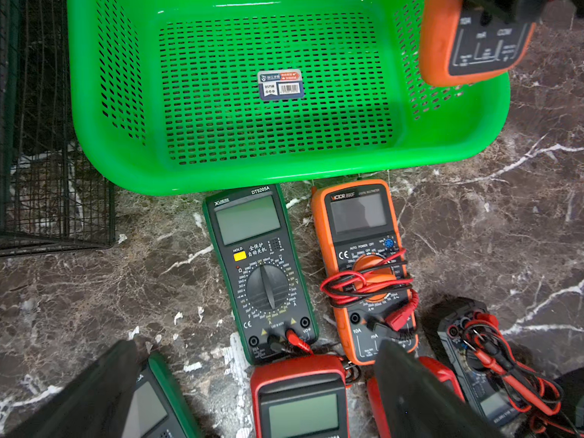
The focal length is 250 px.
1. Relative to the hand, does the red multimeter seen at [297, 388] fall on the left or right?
right
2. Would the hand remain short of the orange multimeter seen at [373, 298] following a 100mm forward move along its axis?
yes
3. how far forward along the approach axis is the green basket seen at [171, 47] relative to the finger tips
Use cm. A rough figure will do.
around 29cm
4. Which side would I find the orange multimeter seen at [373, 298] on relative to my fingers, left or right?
right
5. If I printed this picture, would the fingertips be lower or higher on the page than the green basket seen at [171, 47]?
lower
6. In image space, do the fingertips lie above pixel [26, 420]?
yes
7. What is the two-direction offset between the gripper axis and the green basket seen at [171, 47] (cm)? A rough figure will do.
left 10cm, up 11cm
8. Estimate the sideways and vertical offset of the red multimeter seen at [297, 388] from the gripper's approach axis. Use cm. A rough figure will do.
right 4cm, down 15cm
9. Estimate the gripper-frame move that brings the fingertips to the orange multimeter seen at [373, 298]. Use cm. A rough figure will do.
right 12cm, down 10cm, forward 13cm
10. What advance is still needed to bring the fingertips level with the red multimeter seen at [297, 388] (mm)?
around 72mm
